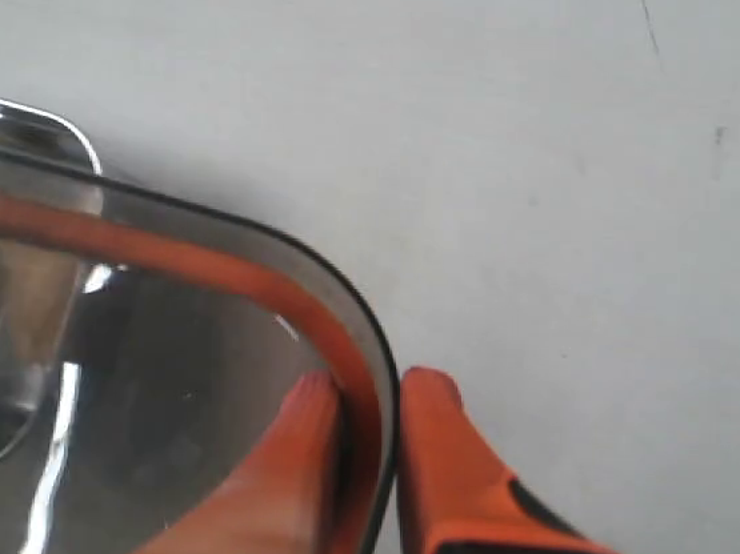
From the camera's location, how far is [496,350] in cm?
28.7

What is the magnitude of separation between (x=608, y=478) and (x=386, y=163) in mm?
165

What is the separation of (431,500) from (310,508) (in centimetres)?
1.5

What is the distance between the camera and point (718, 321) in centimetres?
27.2

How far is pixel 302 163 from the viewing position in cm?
31.2

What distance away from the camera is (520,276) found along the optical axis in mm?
288

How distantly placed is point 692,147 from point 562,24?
79mm

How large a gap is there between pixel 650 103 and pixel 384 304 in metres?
0.146

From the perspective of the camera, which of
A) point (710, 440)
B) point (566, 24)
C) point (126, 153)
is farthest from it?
point (126, 153)

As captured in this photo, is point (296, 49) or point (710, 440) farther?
point (296, 49)

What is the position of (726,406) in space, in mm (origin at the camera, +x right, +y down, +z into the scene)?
(143, 52, 268)

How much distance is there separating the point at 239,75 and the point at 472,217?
13.6 cm

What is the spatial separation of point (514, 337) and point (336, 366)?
0.188 m

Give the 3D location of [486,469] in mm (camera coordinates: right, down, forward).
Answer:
(15, 24, 85)

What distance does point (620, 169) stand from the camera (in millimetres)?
284

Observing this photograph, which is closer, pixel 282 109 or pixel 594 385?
pixel 594 385

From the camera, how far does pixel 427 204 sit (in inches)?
11.75

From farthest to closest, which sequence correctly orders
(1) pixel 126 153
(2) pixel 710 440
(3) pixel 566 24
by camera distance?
(1) pixel 126 153
(3) pixel 566 24
(2) pixel 710 440

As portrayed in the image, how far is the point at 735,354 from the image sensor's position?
269 millimetres

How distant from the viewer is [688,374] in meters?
0.272

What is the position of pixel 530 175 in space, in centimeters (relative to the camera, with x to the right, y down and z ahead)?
(7.1, -4.6, 29.1)

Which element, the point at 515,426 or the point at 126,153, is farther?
the point at 126,153

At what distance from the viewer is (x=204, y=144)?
0.322 m
